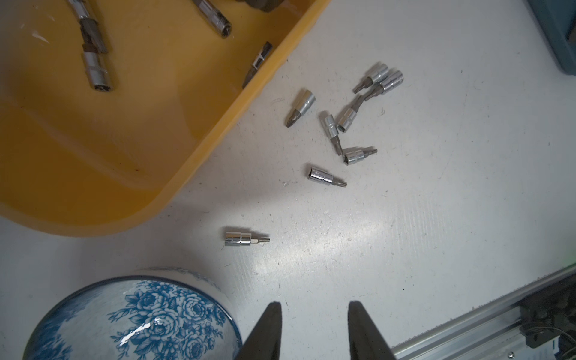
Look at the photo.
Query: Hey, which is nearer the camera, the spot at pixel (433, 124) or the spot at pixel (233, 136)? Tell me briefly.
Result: It looks like the spot at pixel (233, 136) is nearer.
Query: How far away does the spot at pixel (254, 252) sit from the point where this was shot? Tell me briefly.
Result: It's 18.7 cm away.
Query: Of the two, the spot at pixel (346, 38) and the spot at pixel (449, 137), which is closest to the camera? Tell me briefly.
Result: The spot at pixel (346, 38) is closest.
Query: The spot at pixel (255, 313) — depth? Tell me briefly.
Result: It's about 19.3 cm away.
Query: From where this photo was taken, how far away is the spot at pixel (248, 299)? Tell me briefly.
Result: Somewhere near 19.0 cm.
